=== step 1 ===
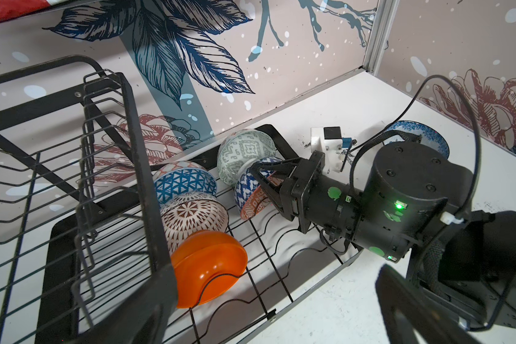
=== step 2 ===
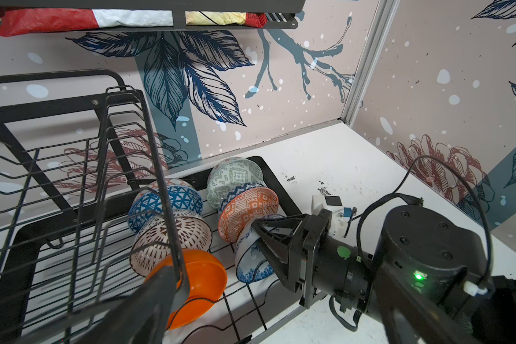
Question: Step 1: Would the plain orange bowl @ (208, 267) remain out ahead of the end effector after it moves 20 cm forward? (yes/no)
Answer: No.

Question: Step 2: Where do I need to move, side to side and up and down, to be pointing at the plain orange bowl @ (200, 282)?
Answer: Left by 10.4 cm, down by 19.8 cm.

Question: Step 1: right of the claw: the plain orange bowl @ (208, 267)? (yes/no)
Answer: No.

